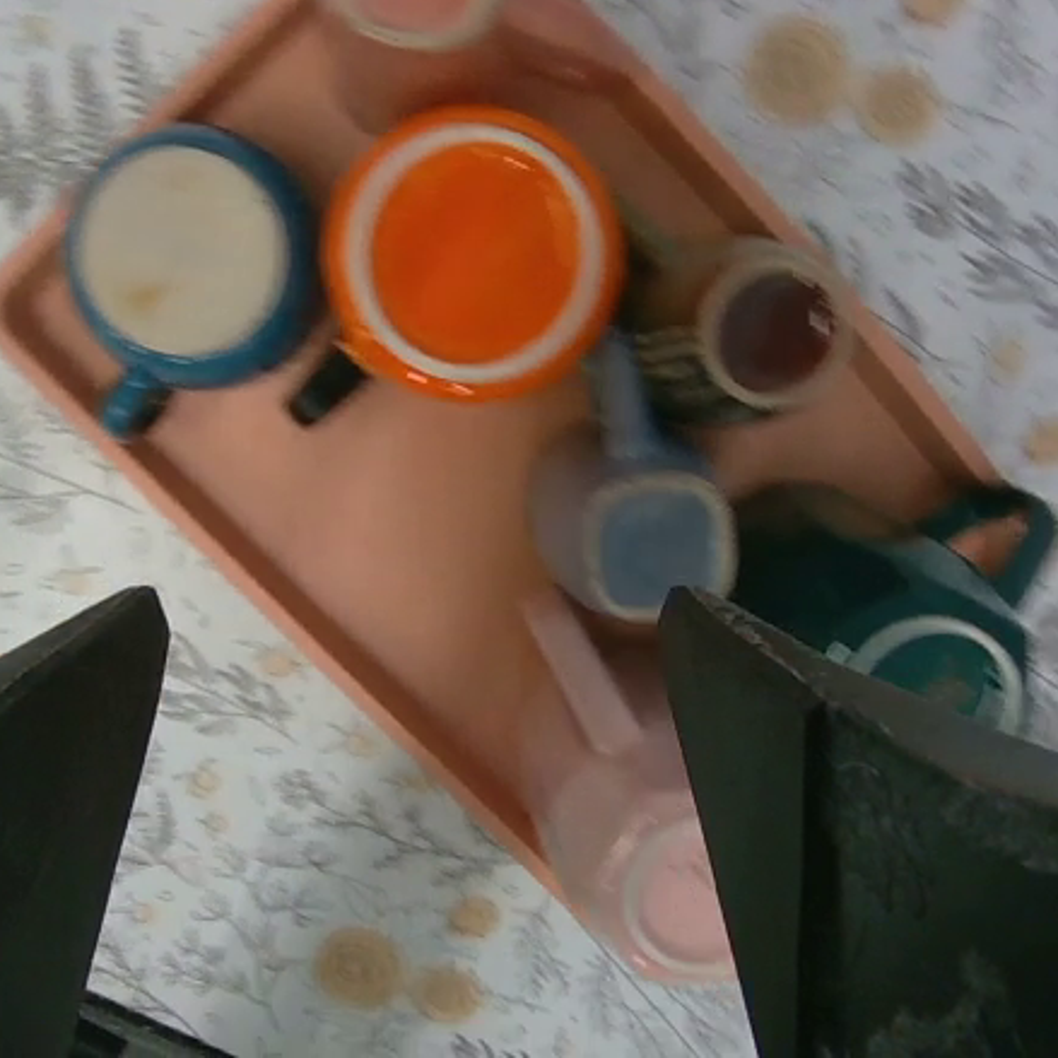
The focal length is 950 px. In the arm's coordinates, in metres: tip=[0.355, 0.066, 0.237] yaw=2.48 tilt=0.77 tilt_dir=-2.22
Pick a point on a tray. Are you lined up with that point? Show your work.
Tray: at (398, 601)
Spot straight below the gripper: (416, 482)
Error right in the picture ≈ -0.007 m
Error up in the picture ≈ -0.046 m
Picture right, in the arm's axes = (cos(yaw), sin(yaw)) = (cos(2.48), sin(2.48)) = (-0.789, 0.614)
Picture up, in the arm's axes = (-sin(yaw), cos(yaw)) = (-0.614, -0.789)
Move = error right × picture right + error up × picture up = -0.007 × (-0.789, 0.614) + (-0.046) × (-0.614, -0.789) = (0.034, 0.032) m
New position = tip + move = (0.355, 0.066) + (0.034, 0.032) = (0.389, 0.098) m
Length of the move = √(0.034² + 0.032²) = 0.047 m
Lined up (within 0.02 m)? 0.047 ≥ 0.02, so no
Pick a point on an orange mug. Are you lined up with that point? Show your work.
Orange mug: at (473, 232)
Spot straight below the gripper: (416, 482)
Error right in the picture ≈ 0.017 m
Error up in the picture ≈ 0.079 m
Picture right, in the arm's axes = (cos(yaw), sin(yaw)) = (cos(2.48), sin(2.48)) = (-0.789, 0.614)
Picture up, in the arm's axes = (-sin(yaw), cos(yaw)) = (-0.614, -0.789)
Move = error right × picture right + error up × picture up = 0.017 × (-0.789, 0.614) + 0.079 × (-0.614, -0.789) = (-0.062, -0.052) m
New position = tip + move = (0.355, 0.066) + (-0.062, -0.052) = (0.293, 0.014) m
Length of the move = √((-0.062)² + (-0.052)²) = 0.081 m
Lined up (within 0.02 m)? 0.081 ≥ 0.02, so no
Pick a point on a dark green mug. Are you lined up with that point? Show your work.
Dark green mug: at (876, 589)
Spot straight below the gripper: (416, 482)
Error right in the picture ≈ 0.127 m
Error up in the picture ≈ -0.019 m
Picture right, in the arm's axes = (cos(yaw), sin(yaw)) = (cos(2.48), sin(2.48)) = (-0.789, 0.614)
Picture up, in the arm's axes = (-sin(yaw), cos(yaw)) = (-0.614, -0.789)
Move = error right × picture right + error up × picture up = 0.127 × (-0.789, 0.614) + (-0.019) × (-0.614, -0.789) = (-0.089, 0.093) m
New position = tip + move = (0.355, 0.066) + (-0.089, 0.093) = (0.266, 0.159) m
Length of the move = √((-0.089)² + 0.093²) = 0.129 m
Lined up (within 0.02 m)? 0.129 ≥ 0.02, so no
